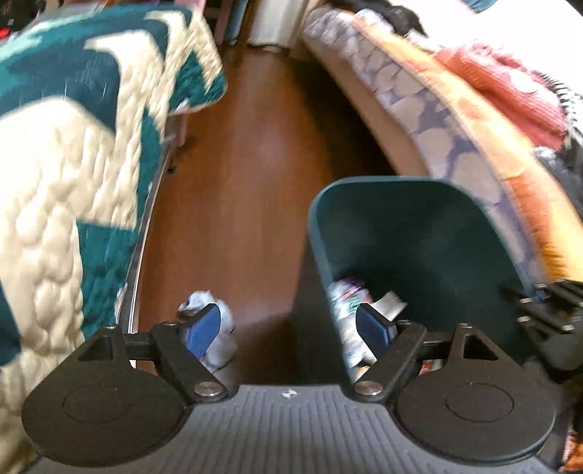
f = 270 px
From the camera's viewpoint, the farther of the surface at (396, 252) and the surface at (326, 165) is the surface at (326, 165).
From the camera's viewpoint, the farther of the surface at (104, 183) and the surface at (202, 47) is the surface at (202, 47).
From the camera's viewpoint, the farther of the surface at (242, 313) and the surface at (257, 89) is the surface at (257, 89).
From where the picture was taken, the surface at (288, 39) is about 135.0 centimeters away.
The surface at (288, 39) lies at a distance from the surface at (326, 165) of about 119.5 centimeters.
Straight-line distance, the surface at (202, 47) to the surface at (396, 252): 46.8 centimeters.
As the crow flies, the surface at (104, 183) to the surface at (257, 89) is 99.4 centimeters.
